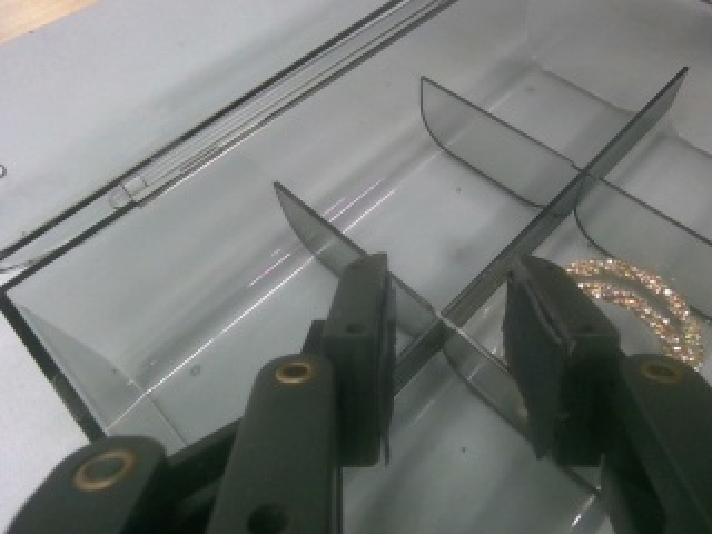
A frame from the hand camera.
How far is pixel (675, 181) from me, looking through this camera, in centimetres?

Looking through the camera, pixel (675, 181) is about 15.0 cm away.

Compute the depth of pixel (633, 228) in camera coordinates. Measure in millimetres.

Pixel (633, 228) is at a depth of 124 mm.

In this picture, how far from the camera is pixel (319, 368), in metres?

Pixel (319, 368) has a depth from the camera of 0.065 m.

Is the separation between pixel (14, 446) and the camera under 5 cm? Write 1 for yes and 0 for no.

0

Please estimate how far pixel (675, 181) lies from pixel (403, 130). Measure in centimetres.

The direct distance between pixel (675, 181) and pixel (403, 130) works out to 9.3 cm.

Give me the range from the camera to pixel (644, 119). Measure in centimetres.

Relative to the camera, pixel (644, 119) sits at a depth of 13.7 cm.

